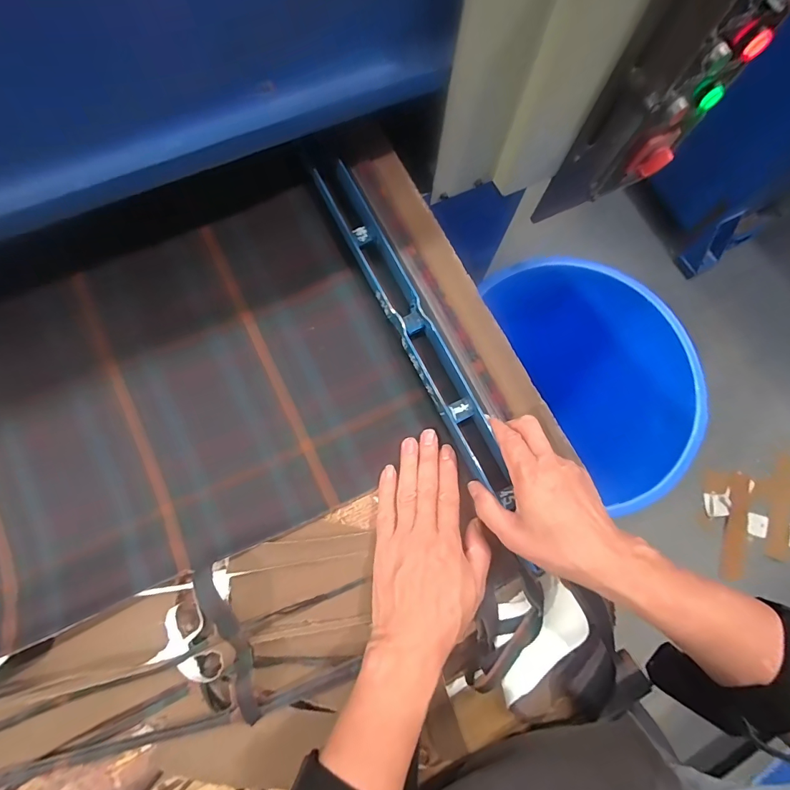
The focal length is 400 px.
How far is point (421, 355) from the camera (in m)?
0.40
